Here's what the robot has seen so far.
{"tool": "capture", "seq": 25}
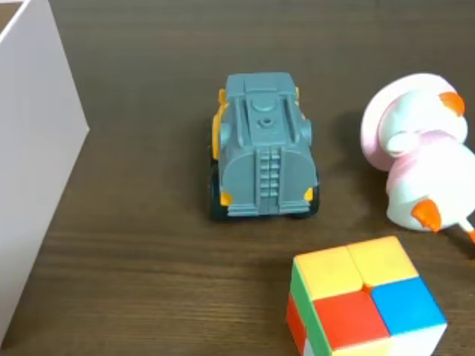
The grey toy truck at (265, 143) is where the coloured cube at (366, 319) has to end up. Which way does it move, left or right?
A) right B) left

B

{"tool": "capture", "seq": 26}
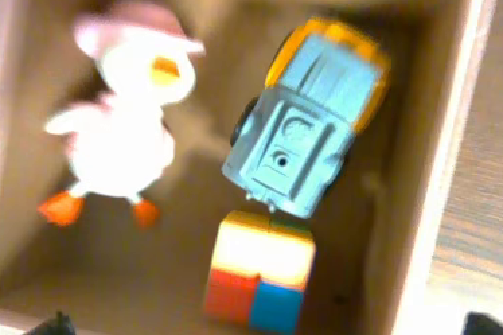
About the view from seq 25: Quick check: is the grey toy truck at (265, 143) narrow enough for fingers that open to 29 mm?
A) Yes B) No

B

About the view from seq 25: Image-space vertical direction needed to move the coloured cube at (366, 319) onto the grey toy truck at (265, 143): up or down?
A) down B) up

B

